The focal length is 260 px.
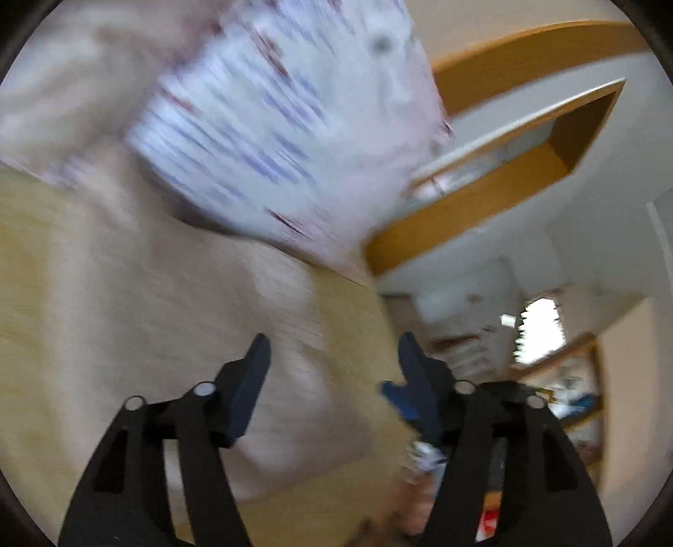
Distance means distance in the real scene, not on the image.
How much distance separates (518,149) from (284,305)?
1794 millimetres

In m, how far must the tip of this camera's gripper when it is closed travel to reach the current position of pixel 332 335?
0.264

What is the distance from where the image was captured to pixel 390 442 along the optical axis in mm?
373

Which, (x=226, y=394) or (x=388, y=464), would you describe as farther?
(x=388, y=464)

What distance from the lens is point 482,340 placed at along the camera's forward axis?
10.570 feet

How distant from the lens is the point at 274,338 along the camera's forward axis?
28.1cm

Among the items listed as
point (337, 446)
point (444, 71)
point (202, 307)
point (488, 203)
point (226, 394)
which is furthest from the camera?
point (488, 203)

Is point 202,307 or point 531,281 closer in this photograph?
point 202,307

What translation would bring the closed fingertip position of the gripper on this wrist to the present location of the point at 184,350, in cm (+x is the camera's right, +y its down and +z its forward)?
(-12.2, 2.7, 4.8)

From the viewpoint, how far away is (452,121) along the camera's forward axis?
0.477m

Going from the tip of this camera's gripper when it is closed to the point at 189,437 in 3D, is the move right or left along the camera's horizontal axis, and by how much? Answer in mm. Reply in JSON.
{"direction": "left", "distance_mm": 41}

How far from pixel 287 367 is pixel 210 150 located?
234mm

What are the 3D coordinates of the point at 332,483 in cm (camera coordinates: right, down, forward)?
(-0.2, 24.3, 23.0)

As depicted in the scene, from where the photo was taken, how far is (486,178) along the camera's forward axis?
1.403 metres

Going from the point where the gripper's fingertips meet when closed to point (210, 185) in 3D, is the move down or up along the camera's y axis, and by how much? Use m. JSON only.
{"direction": "up", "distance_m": 0.109}

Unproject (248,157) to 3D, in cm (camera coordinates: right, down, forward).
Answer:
(-7.3, -9.9, 19.5)

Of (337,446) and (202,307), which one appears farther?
(337,446)

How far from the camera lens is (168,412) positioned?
64 mm

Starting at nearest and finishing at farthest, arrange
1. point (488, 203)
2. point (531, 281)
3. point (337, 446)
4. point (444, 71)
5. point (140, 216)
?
point (140, 216), point (337, 446), point (444, 71), point (488, 203), point (531, 281)

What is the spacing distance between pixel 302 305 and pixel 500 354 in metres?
3.828

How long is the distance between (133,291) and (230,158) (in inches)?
5.27

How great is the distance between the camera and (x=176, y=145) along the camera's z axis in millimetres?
153

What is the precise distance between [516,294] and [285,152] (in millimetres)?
4094

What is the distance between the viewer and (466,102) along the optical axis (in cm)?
40.8

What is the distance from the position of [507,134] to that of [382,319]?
26.14 inches

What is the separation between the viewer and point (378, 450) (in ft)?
1.108

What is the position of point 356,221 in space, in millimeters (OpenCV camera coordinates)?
(29, -70, 335)
